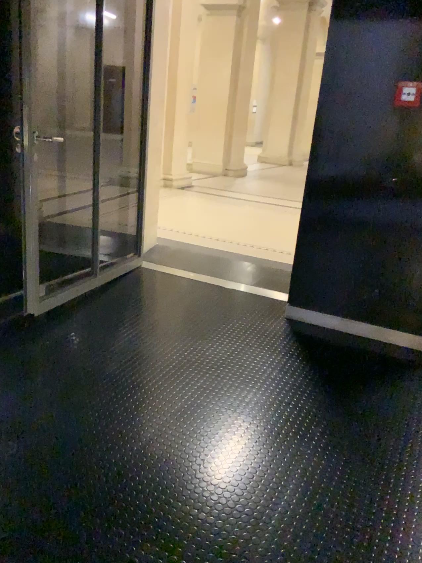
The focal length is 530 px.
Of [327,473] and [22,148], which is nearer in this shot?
[327,473]

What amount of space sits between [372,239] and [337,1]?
138 centimetres

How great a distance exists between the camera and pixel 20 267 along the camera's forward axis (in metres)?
3.10

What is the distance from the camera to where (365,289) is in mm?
3332

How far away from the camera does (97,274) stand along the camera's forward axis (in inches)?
147

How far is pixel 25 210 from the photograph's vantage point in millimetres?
2967

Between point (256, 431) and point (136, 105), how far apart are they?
8.56 feet

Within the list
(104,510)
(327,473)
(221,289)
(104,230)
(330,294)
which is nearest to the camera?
(104,510)

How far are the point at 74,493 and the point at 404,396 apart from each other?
171 cm

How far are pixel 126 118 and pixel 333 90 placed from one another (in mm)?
1522

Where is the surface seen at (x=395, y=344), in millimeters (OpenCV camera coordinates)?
(1116, 380, 3231)

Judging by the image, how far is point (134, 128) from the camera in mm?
3956

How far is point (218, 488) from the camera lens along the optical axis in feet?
6.73

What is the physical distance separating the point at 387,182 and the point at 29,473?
2.43m

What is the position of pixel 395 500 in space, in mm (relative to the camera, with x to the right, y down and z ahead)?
(708, 844, 2056)

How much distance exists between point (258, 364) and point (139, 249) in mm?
1757

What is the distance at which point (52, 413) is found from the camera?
2.42m

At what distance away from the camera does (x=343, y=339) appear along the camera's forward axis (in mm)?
3344

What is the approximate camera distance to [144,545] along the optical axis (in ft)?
5.82

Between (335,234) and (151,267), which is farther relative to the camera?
(151,267)

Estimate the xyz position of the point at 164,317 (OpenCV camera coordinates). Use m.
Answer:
(-0.31, 0.23, 3.47)

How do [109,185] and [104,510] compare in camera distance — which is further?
[109,185]

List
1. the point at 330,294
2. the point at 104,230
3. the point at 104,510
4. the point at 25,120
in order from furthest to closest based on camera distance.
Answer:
the point at 104,230 → the point at 330,294 → the point at 25,120 → the point at 104,510
